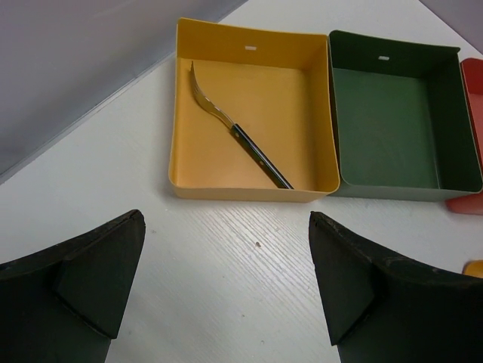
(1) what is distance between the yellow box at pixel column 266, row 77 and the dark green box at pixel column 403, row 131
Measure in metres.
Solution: Roughly 0.210 metres.
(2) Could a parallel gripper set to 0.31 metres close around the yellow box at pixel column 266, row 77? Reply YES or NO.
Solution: YES.
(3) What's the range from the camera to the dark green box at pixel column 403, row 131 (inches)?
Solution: Roughly 16.5 inches.
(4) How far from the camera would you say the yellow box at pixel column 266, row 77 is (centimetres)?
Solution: Roughly 40.8 centimetres.
